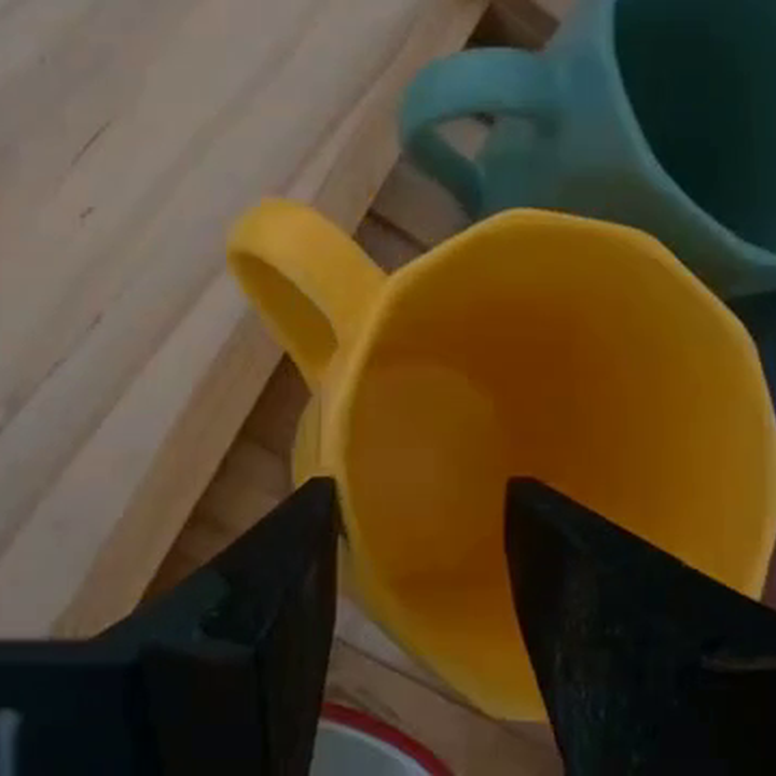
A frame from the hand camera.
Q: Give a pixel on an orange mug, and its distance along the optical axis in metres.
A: 539,432, 0.182 m
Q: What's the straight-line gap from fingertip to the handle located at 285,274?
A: Roughly 0.055 m.
